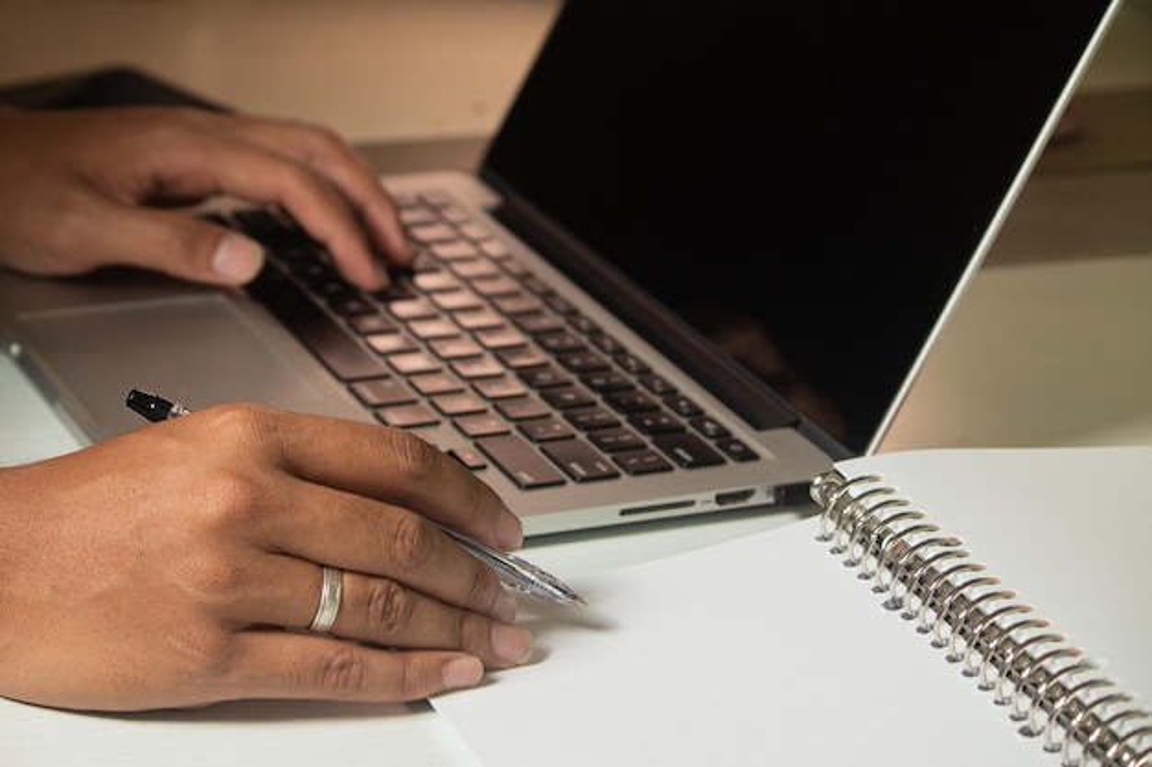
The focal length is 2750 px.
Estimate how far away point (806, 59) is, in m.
1.00
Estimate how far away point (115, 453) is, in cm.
77.8
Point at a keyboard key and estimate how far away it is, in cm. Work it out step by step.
Location: (315, 328)
Endpoints: (256, 278), (372, 377)
Size in the image = sqrt((372 - 256)**2 + (377 - 278)**2) = 153 px
Physical size ~ 5.5 cm
Distance from the camera = focal length * physical size / size in the image = 2750 * 5.5 / 153 = 98.9 cm
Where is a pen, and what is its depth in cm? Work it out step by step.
Location: (486, 554)
Endpoints: (129, 392), (582, 602)
Size in the image = sqrt((582 - 129)**2 + (602 - 392)**2) = 499 px
Physical size ~ 14.4 cm
Distance from the camera = focal length * physical size / size in the image = 2750 * 14.4 / 499 = 79.4 cm
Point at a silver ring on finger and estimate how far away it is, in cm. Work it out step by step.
Location: (328, 600)
Endpoints: (319, 633), (337, 567)
Size in the image = sqrt((337 - 319)**2 + (633 - 567)**2) = 68 px
Physical size ~ 1.9 cm
Distance from the camera = focal length * physical size / size in the image = 2750 * 1.9 / 68 = 76.8 cm
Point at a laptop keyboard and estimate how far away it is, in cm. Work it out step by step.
Location: (483, 354)
Endpoints: (218, 217), (748, 460)
Size in the image = sqrt((748 - 218)**2 + (460 - 217)**2) = 583 px
Physical size ~ 20.6 cm
Distance from the camera = focal length * physical size / size in the image = 2750 * 20.6 / 583 = 97.2 cm
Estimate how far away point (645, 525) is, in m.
0.89
